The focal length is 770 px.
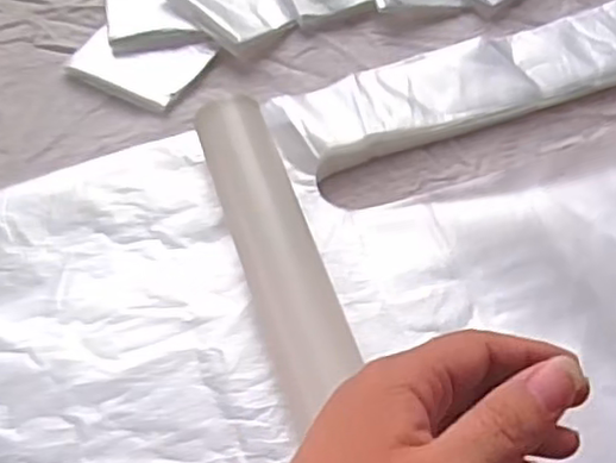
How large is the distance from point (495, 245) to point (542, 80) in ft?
0.409

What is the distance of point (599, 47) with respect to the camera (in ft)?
1.565

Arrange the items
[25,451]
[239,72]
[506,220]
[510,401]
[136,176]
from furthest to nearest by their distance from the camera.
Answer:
[239,72]
[136,176]
[506,220]
[25,451]
[510,401]

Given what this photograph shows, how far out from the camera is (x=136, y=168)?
0.459 meters

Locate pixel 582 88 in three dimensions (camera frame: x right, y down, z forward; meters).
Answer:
(0.171, -0.089, 0.467)

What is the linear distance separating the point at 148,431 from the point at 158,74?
0.235 metres

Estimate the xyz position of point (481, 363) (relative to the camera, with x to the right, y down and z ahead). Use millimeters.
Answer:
(56, 43, 246)

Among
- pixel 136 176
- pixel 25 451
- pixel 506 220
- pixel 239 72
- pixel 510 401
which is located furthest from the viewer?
pixel 239 72

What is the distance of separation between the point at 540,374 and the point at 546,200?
22.1 centimetres

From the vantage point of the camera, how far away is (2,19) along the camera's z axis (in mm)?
547

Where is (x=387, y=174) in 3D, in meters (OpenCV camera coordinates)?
(0.048, -0.034, 0.457)

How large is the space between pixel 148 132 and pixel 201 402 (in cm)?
18.3

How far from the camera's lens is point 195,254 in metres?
0.430

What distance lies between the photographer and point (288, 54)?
51.3 cm

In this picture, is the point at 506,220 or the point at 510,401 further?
the point at 506,220

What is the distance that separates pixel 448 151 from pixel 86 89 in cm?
23.7

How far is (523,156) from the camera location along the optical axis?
0.452 metres

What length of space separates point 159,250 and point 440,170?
0.169 metres

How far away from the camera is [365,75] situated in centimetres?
46.7

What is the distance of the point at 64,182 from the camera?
0.456 meters

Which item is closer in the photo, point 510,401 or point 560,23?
point 510,401

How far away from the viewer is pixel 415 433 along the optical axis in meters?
0.221

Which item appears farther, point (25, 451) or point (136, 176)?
point (136, 176)
